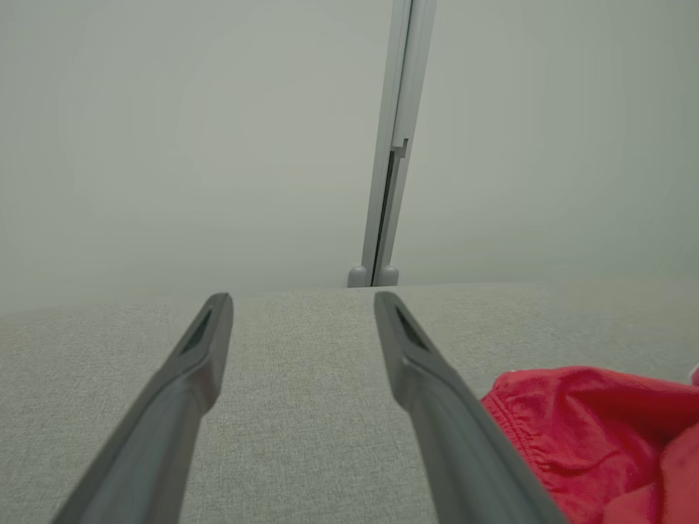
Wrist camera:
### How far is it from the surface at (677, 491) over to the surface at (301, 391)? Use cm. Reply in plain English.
The distance from the surface at (677, 491) to the surface at (301, 391) is 21.9 centimetres.

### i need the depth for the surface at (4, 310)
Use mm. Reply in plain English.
The surface at (4, 310) sits 645 millimetres from the camera.

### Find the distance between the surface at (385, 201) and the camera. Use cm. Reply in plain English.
Relative to the camera, the surface at (385, 201) sits at a depth of 76.3 centimetres.

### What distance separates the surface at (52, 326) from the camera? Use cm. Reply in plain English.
From where the picture was taken, the surface at (52, 326) is about 33.1 centimetres away.

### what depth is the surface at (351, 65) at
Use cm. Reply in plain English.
From where the picture was taken, the surface at (351, 65) is about 62.1 centimetres away.

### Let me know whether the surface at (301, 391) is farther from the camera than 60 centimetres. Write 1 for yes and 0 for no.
0

